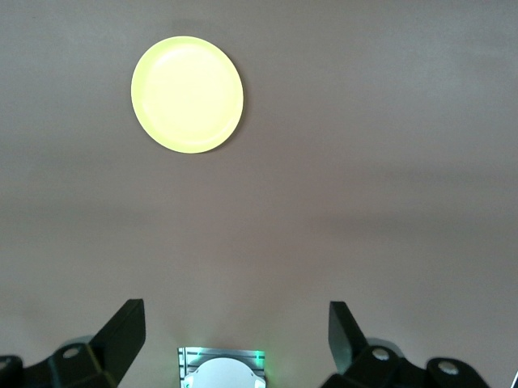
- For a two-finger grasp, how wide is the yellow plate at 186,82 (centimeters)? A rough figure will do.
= 19
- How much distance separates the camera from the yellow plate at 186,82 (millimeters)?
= 520
